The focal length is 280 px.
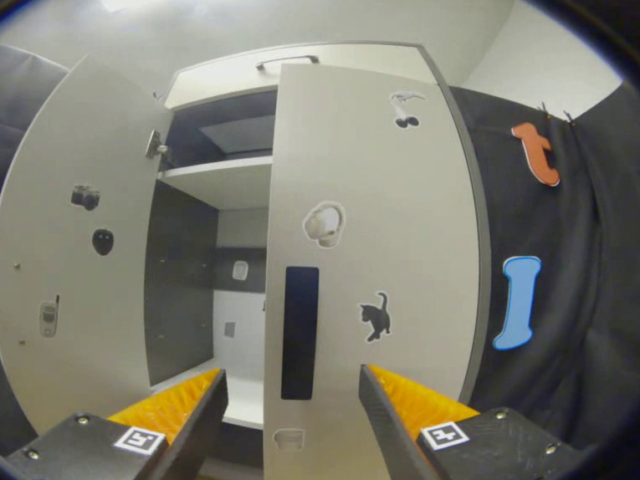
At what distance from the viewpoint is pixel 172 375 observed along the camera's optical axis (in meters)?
0.392

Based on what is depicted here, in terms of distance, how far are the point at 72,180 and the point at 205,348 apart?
51.5cm

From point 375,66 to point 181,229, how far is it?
48.3 centimetres

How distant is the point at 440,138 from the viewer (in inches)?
11.36

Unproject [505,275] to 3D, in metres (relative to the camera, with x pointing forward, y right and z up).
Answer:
(0.606, 0.520, -0.098)

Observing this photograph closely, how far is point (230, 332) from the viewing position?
1.936 feet

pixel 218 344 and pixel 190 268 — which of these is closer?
pixel 190 268

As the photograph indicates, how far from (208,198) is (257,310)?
0.311 meters

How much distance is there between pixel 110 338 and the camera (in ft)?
0.751

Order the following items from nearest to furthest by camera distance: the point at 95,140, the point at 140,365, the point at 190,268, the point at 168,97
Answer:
the point at 95,140 < the point at 140,365 < the point at 168,97 < the point at 190,268

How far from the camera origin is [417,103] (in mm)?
291

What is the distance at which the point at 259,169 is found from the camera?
14.40 inches

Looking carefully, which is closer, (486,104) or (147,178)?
(147,178)

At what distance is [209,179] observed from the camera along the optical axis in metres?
0.396

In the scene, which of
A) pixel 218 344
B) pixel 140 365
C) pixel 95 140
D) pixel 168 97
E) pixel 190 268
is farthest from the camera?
pixel 218 344

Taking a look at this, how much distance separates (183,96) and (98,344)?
0.456 metres

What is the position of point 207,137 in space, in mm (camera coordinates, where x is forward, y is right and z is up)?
(508, -237, 260)

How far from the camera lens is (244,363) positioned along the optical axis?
574 millimetres

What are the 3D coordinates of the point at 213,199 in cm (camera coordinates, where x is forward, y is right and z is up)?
(51.6, -21.8, 9.9)

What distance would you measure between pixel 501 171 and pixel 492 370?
65.6 cm

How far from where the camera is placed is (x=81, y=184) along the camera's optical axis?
194 mm

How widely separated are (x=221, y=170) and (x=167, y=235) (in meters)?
0.167

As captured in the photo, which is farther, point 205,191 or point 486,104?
point 486,104
